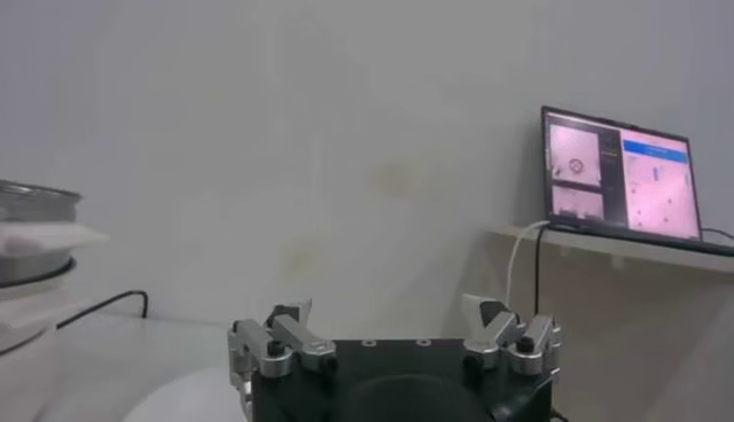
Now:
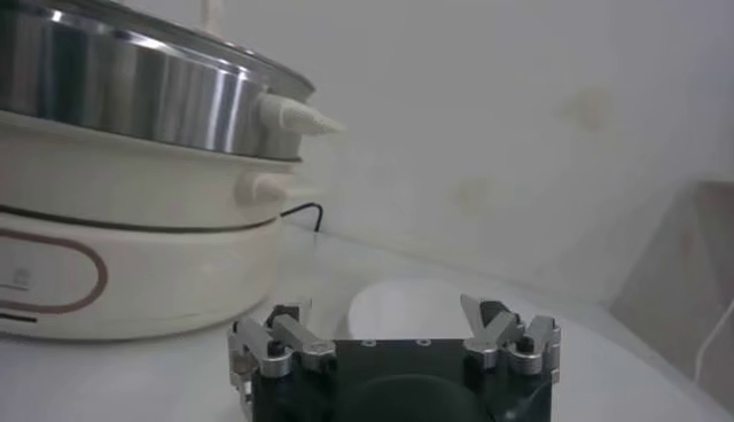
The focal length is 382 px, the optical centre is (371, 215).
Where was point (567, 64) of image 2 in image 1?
[368, 141]
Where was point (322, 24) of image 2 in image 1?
[132, 109]
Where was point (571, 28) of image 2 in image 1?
[367, 111]
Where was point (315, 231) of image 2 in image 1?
[143, 317]
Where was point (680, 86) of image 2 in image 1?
[457, 156]
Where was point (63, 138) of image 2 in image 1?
out of view
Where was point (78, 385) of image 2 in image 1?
out of view
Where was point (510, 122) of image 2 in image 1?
[327, 193]
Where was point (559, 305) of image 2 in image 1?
hidden
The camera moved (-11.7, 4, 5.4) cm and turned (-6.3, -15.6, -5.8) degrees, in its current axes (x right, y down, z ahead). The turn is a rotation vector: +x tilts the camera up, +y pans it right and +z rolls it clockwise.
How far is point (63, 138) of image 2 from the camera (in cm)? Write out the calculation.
Match in image 1: out of view, so can't triangulate
Depth ~ 22.2 cm
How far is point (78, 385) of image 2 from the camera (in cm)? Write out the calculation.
Match in image 1: out of view, so can't triangulate
Depth ~ 23.3 cm
